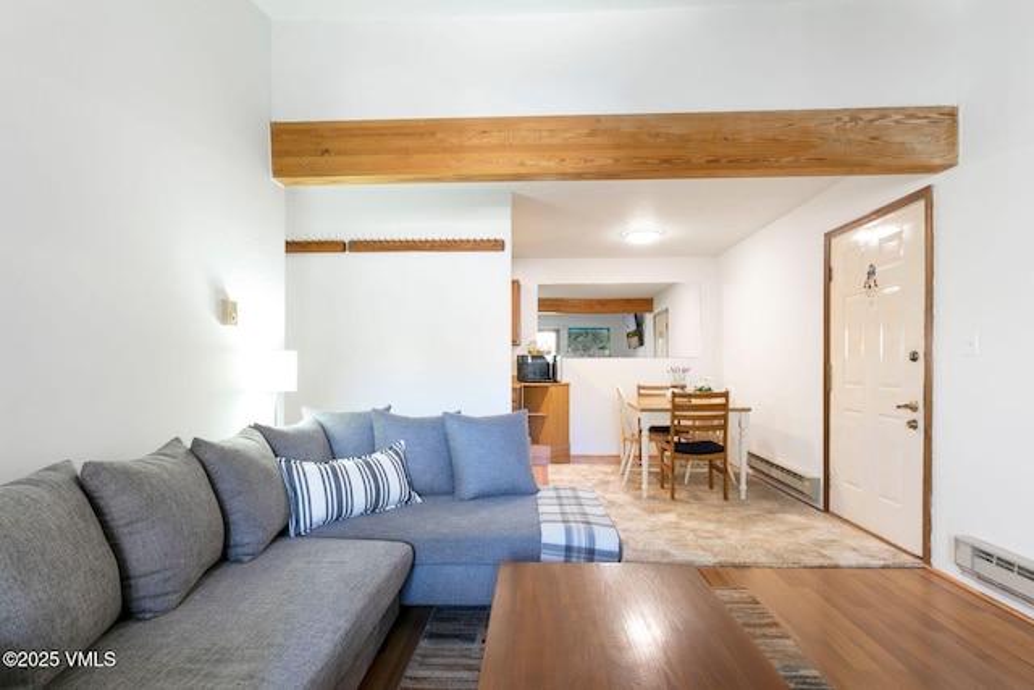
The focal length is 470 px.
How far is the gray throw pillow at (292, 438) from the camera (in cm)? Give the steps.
Endpoints: (255, 430), (324, 430)
Actual size ≈ 33.5 cm
Size in the image = 324 - 255 = 69 px
Distance = focal length * actual size / size in the image = 470 * 33.5 / 69 = 228.2 cm
